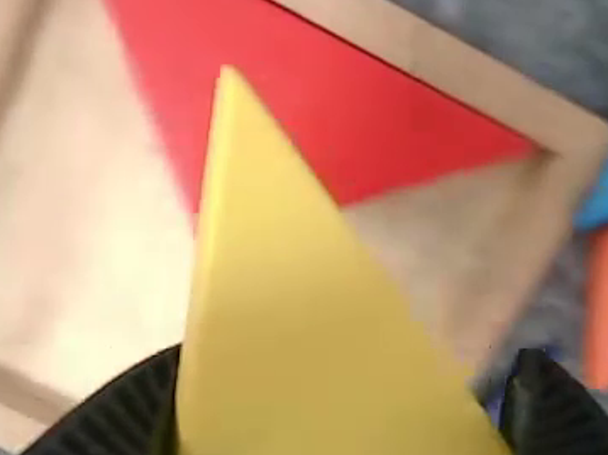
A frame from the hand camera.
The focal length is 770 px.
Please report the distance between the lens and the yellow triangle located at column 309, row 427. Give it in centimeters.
about 9.9 centimeters

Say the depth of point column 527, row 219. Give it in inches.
about 6.1 inches

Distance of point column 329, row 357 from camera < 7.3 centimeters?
no

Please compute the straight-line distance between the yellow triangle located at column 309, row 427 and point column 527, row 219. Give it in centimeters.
about 7.7 centimeters

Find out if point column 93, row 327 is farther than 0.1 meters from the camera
yes

